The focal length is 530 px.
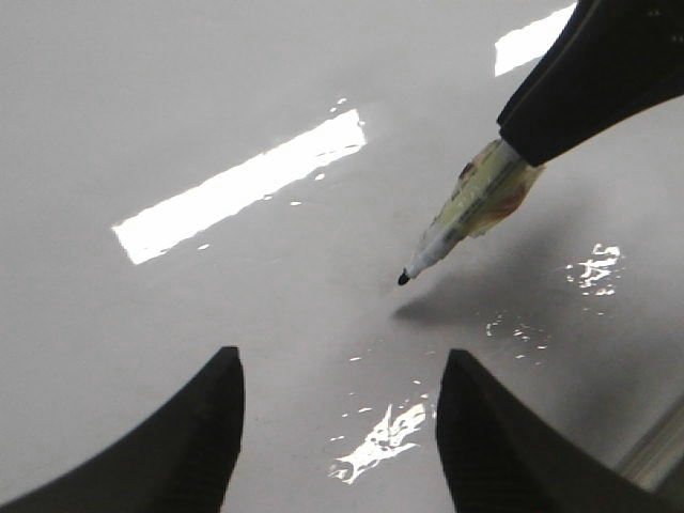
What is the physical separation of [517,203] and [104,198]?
0.643 feet

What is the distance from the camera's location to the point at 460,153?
1.060ft

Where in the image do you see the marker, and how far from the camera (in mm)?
(470, 208), 229 mm

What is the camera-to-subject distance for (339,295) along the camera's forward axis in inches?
10.58

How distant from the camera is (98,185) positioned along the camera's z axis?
26.3cm

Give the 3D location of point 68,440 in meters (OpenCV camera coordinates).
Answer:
(-0.112, 0.084, 0.217)

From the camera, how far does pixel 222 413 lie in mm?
95

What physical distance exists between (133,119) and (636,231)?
11.90 inches

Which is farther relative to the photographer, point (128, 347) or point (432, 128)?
point (432, 128)

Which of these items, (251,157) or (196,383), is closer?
(196,383)

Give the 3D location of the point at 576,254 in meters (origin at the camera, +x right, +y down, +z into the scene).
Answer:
(0.137, 0.012, 0.312)

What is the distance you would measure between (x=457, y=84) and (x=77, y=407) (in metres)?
0.281

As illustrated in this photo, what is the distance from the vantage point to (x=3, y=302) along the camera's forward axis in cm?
23.2

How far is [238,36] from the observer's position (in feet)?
1.050

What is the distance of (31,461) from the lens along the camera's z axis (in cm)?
21.2

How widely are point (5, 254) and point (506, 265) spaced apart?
0.824 ft

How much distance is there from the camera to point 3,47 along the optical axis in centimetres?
28.0

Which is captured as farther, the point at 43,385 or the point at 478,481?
the point at 43,385
